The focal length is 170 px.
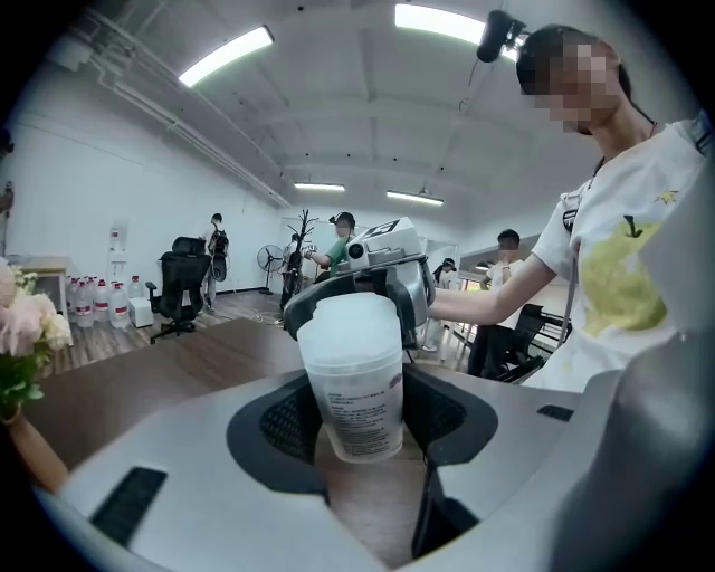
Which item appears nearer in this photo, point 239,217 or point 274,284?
point 239,217

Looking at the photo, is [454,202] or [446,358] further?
[454,202]

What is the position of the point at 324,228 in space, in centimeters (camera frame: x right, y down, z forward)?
(-95.9, -156.5, 453.2)

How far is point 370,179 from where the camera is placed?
4030mm

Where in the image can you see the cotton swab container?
(353,375)

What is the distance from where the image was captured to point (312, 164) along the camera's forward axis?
3.465 metres

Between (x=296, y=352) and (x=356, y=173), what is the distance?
4.482 meters

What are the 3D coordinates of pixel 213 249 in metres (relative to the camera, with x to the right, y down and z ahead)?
(-2.270, -0.545, 2.142)

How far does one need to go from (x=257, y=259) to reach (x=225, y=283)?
1.174m

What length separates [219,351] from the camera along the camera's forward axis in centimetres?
43.8

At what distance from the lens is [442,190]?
3693 millimetres

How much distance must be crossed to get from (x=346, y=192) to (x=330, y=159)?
1.130 meters

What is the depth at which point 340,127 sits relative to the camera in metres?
2.428

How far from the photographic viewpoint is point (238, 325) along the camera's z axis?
0.651 meters

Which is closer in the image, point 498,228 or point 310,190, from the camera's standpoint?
point 498,228

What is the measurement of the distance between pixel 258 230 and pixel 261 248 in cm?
49.9

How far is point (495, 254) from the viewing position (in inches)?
110.60

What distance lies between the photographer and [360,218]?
175.82 inches
